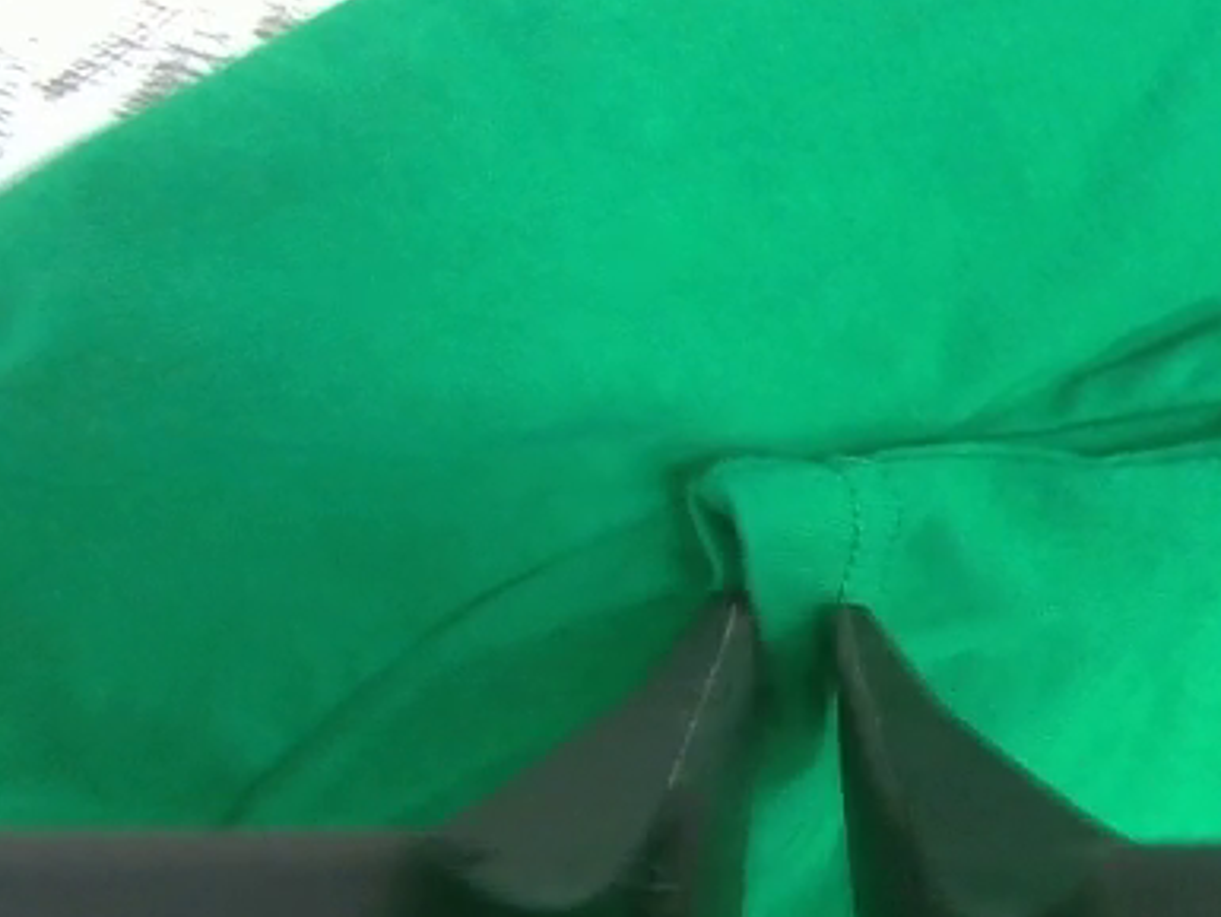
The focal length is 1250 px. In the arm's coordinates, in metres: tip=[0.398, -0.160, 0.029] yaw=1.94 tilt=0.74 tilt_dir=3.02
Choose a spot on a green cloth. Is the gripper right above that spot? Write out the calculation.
Green cloth: pixel (1175, 207)
Spot straight below the gripper: (772, 611)
Offset right in the picture ≈ 0.060 m
Offset up in the picture ≈ 0.049 m
Picture right, in the arm's axes = (cos(yaw), sin(yaw)) = (cos(1.94), sin(1.94)) = (-0.361, 0.933)
Picture up, in the arm's axes = (-sin(yaw), cos(yaw)) = (-0.933, -0.361)
Move = offset right × picture right + offset up × picture up = 0.060 × (-0.361, 0.933) + 0.049 × (-0.933, -0.361) = (-0.067, 0.038) m
Goal = tip + move = (0.398, -0.160) + (-0.067, 0.038) = (0.331, -0.122) m
Length of the move = √((-0.067)² + 0.038²) = 0.077 m
Lined up (within 0.02 m)? 0.077 ≥ 0.02, so no
